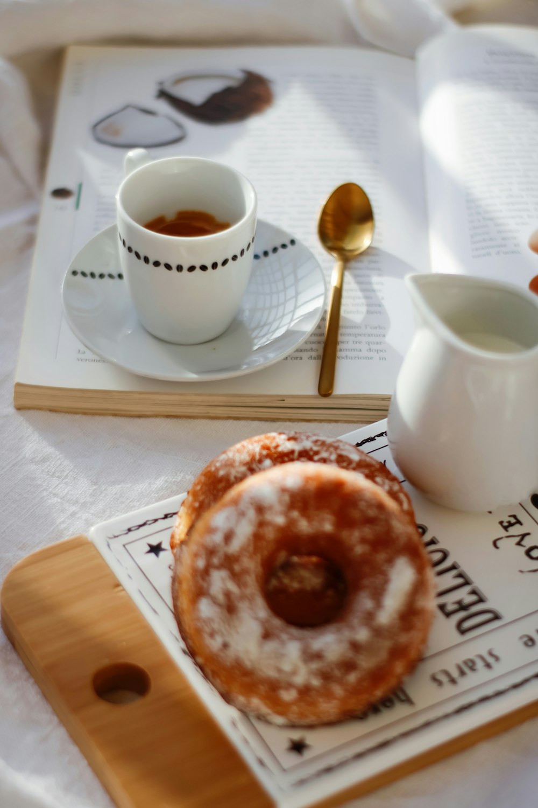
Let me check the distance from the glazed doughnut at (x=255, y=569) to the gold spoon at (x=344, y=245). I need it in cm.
22.5
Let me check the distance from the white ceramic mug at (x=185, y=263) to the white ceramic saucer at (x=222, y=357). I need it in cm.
4.8
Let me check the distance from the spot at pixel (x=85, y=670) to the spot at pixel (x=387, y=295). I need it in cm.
23.4
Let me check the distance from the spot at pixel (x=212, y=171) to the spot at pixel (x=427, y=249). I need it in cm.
12.3
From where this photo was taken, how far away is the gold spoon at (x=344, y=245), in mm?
559
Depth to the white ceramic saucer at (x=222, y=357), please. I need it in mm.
503
